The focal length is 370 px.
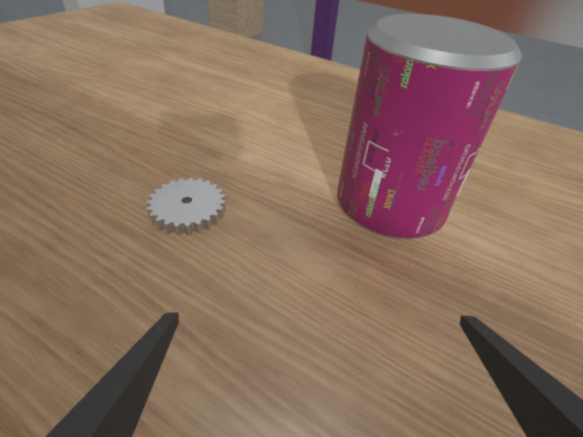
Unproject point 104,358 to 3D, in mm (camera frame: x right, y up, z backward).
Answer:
(-81, -61, -162)

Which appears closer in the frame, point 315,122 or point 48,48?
point 315,122

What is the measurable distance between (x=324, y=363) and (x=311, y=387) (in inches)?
0.50

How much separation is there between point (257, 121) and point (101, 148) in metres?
0.128

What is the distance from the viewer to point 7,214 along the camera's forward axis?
22.4 centimetres

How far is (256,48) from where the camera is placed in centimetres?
47.6

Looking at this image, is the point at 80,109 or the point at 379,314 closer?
the point at 379,314

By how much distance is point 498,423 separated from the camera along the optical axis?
0.153m

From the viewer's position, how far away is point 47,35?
0.458m

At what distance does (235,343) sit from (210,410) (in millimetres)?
30

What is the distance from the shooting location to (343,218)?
24.2 centimetres

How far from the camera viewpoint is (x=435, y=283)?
0.679 ft

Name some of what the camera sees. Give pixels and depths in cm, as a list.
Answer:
- can (420, 119): 17.6 cm
- gear (186, 207): 22.8 cm

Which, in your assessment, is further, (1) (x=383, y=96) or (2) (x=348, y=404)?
(1) (x=383, y=96)

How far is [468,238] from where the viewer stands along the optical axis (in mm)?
236

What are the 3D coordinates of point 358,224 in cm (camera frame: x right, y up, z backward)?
(4.1, -0.4, -23.2)

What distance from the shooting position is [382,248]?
0.737 ft

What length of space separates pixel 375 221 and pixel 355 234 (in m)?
0.016
